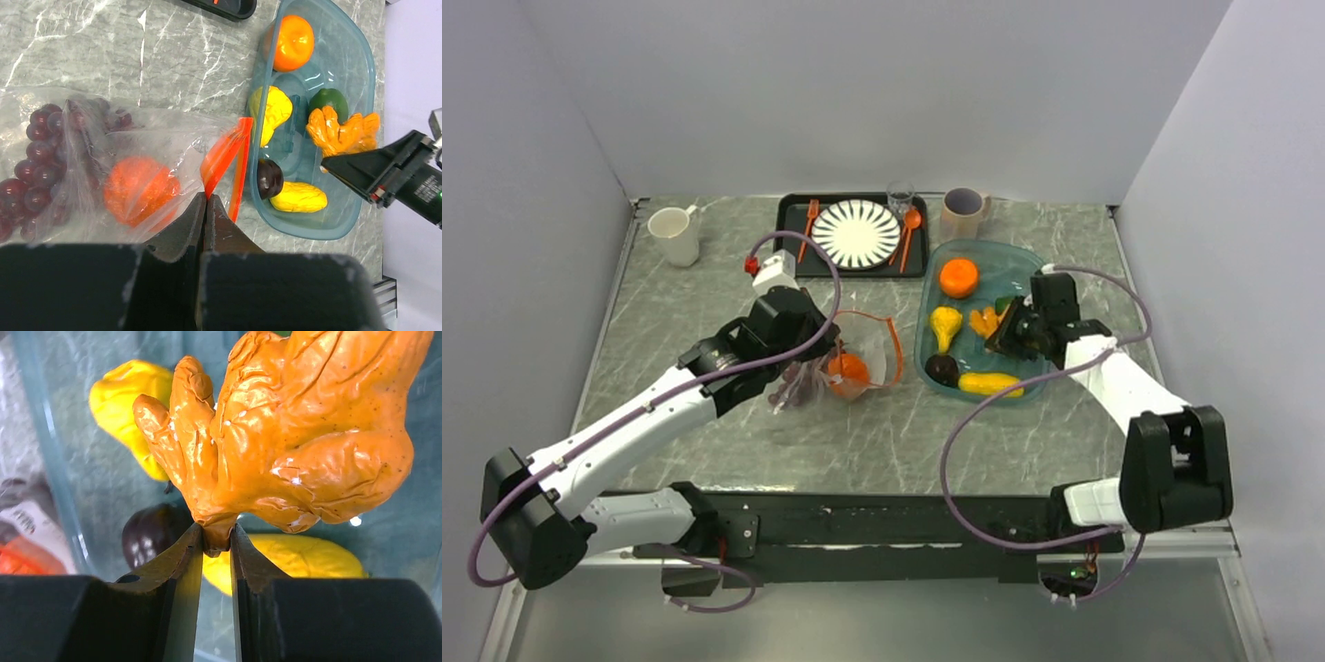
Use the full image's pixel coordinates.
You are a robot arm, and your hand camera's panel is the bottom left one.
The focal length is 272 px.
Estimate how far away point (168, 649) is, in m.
0.068
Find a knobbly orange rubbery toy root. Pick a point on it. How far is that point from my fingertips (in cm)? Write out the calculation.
Where the fingertips would meet: at (216, 528), depth: about 14.9 cm
Knobbly orange rubbery toy root: at (297, 447), depth: about 9.4 cm
Forward = object depth - fingertip depth = 9.4 - 14.9 = -5.5 cm
Right of the fingertips: about 3.0 cm
Down from the fingertips: about -3.5 cm
Distance = sqrt(forward^2 + right^2 + down^2) = sqrt((-5.5)^2 + 3.0^2 + (-3.5)^2) = 7.2 cm
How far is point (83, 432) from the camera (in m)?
0.288
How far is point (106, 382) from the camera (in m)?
0.183
